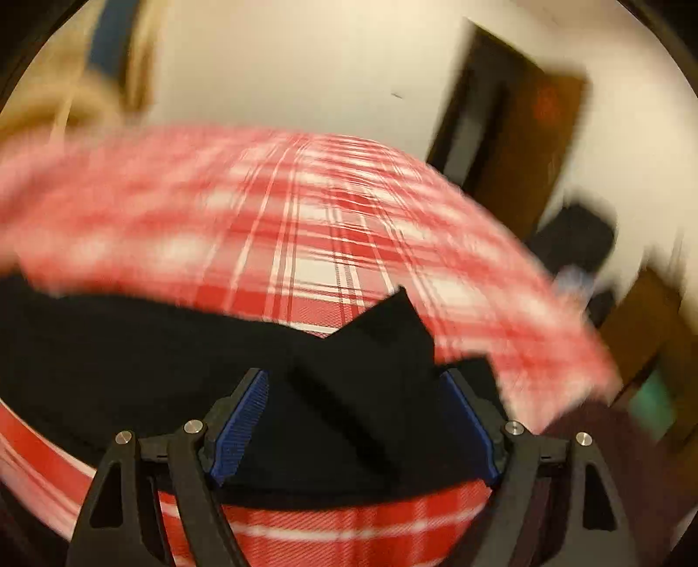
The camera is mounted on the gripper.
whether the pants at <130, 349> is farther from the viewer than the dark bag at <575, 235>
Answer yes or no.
no
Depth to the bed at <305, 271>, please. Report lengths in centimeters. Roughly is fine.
~29 centimeters
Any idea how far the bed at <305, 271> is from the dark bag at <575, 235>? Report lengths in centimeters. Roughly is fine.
~207 centimeters
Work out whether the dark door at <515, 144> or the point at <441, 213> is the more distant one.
the dark door at <515, 144>
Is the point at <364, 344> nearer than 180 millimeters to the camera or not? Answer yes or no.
no
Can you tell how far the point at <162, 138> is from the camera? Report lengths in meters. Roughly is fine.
~0.83 meters
